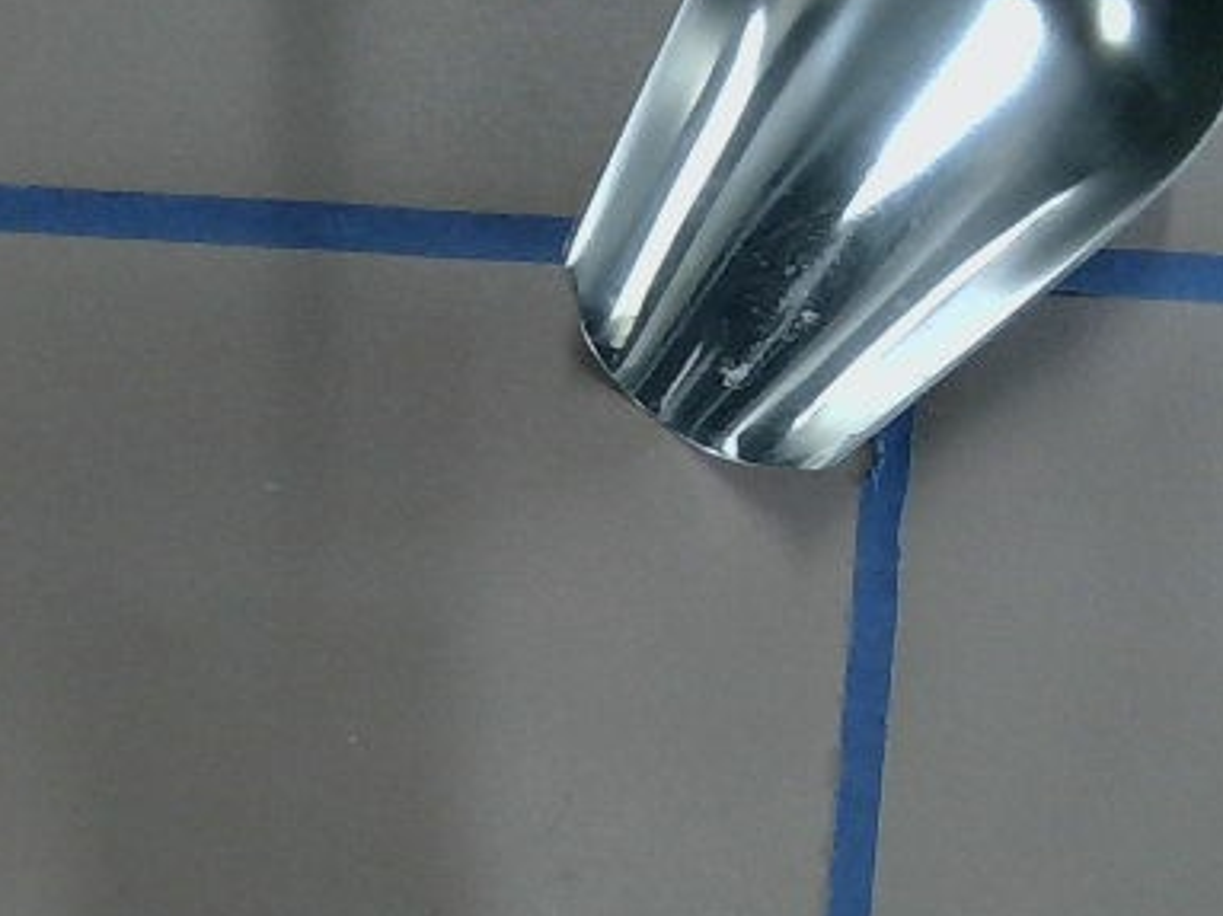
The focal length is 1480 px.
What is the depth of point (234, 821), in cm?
33.0
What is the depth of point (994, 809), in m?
0.325
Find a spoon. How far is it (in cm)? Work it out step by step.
Location: (937, 65)
Opposite edges: (685, 6), (1122, 225)
Span in the image = sqrt((1122 - 685)^2 + (225 - 6)^2) = 489 px
True span: about 9.3 cm
Depth = focal length * true span / span in the image = 1480 * 9.3 / 489 = 28.1 cm
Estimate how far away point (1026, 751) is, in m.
0.323
